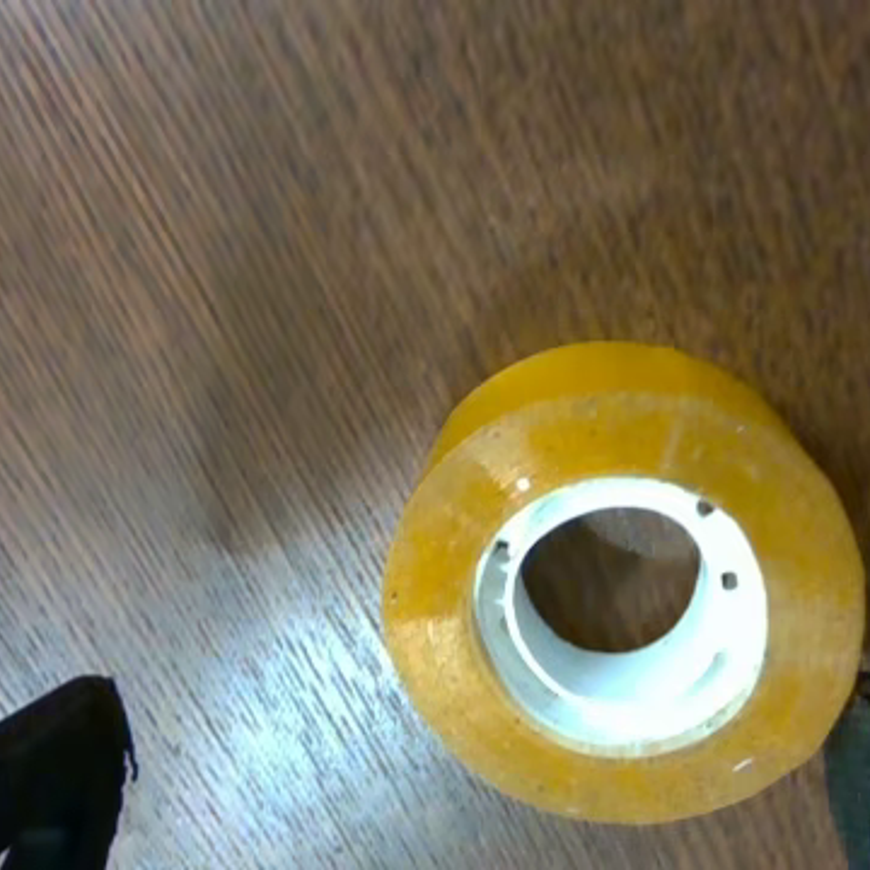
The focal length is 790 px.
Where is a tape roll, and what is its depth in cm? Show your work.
Pixel: (639, 735)
Opposite edges: (415, 492), (849, 688)
Apparent span = √((849 - 415)² + (688 - 492)²) = 476 px
Actual span ≈ 5.3 cm
Distance from the camera = focal length × actual span / apparent span = 790 × 5.3 / 476 = 8.8 cm
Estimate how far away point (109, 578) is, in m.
0.12
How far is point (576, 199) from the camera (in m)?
0.09
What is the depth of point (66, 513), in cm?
11.3
